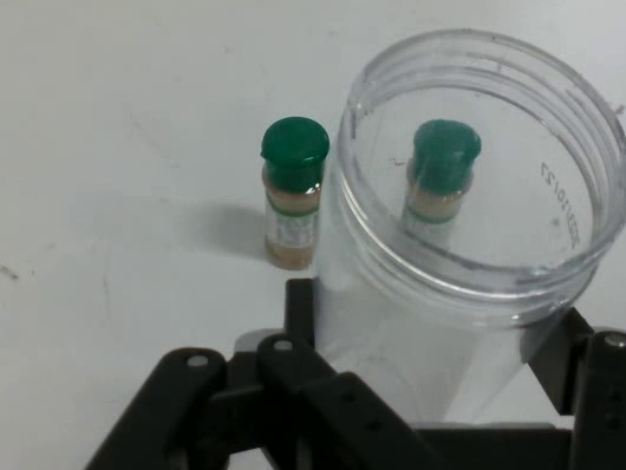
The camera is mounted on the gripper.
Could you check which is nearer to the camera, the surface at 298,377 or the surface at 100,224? the surface at 298,377
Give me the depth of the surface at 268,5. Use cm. 59.8 centimetres
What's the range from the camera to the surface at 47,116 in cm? 51.8 centimetres
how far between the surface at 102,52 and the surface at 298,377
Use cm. 48.5 centimetres
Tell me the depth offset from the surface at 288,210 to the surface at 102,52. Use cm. 15.8 centimetres
